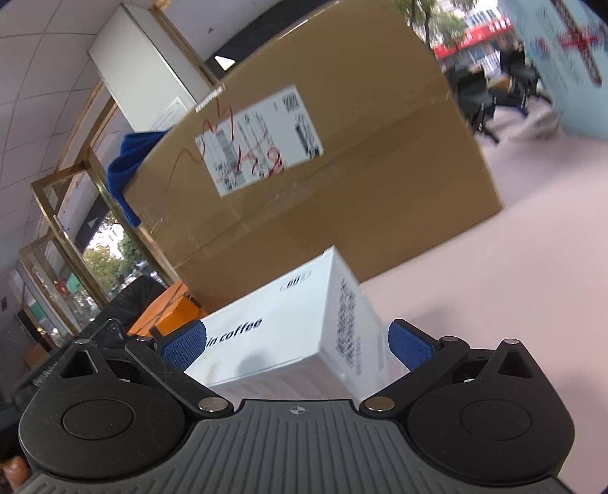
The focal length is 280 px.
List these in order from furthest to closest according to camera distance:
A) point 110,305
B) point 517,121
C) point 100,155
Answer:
point 100,155 → point 110,305 → point 517,121

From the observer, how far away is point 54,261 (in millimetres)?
2856

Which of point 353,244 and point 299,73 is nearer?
point 299,73

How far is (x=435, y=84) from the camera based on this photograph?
20.7cm

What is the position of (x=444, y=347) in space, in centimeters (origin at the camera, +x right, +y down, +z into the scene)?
(4.9, 3.1, 8.0)

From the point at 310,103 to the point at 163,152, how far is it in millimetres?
187

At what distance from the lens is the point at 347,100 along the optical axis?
0.24 m

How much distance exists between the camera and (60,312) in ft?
8.93

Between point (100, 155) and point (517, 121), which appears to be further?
point (100, 155)

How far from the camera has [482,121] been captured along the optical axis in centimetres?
42.3

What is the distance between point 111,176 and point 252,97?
215 millimetres

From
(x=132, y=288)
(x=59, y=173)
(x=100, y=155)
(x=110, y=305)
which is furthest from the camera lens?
(x=100, y=155)

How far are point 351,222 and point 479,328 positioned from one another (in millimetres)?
170

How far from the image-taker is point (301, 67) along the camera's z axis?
0.23m

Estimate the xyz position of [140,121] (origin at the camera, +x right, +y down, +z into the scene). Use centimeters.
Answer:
(-102.2, -87.3, 151.5)

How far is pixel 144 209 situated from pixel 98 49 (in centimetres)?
211.5

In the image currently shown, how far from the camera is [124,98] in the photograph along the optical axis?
1453mm

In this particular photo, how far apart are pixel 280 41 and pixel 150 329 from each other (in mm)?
372

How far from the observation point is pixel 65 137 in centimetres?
203.4

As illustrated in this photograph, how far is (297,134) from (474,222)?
0.21 metres

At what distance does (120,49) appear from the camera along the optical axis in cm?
127.6

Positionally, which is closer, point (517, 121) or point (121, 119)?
point (517, 121)

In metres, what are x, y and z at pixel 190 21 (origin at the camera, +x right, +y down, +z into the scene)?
(-1.039, -2.292, 1.946)
